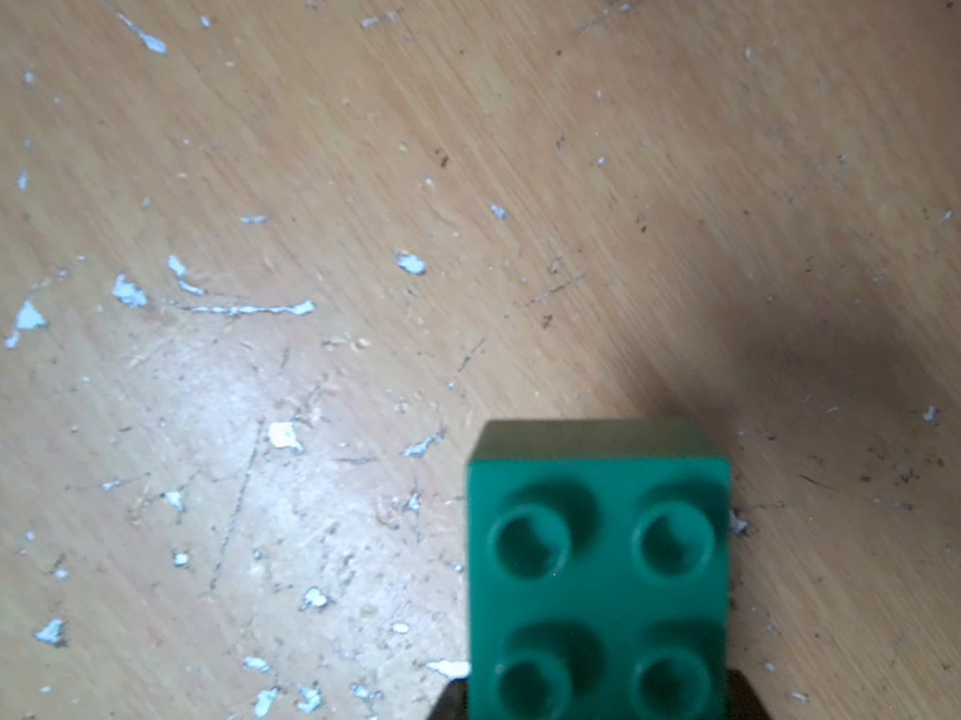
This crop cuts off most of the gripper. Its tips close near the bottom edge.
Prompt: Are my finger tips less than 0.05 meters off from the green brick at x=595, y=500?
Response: yes

